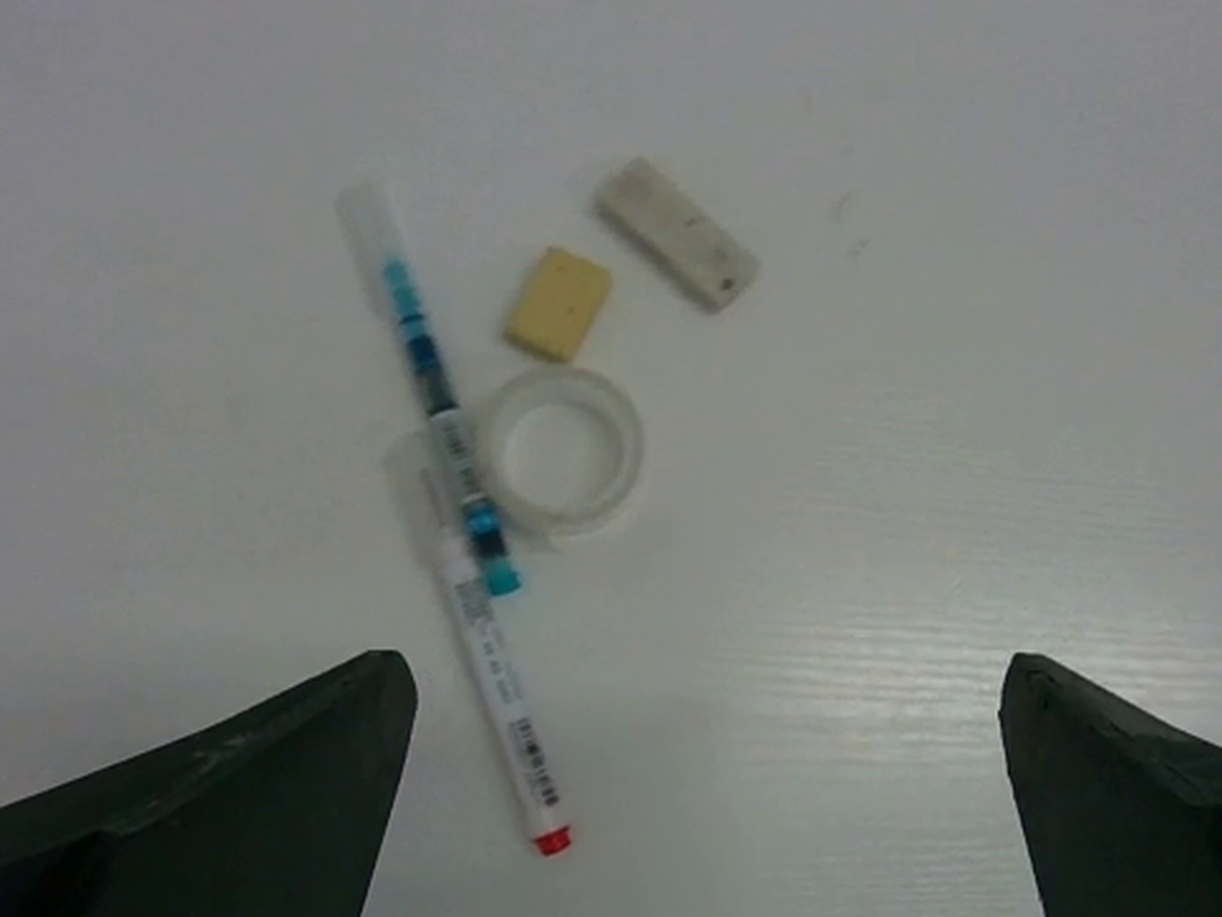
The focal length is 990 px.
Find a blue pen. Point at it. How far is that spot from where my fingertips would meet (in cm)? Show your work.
Where the fingertips would meet: at (701, 671), depth: about 14.9 cm
Blue pen: at (366, 210), depth: about 31.6 cm
Forward = object depth - fingertip depth = 31.6 - 14.9 = 16.7 cm
Right of the fingertips: about -11.5 cm
Down from the fingertips: about -13.0 cm
Distance = sqrt(forward^2 + right^2 + down^2) = sqrt(16.7^2 + (-11.5)^2 + (-13.0)^2) = 24.1 cm
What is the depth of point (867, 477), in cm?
32.2
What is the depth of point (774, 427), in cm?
32.1
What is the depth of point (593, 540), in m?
0.309
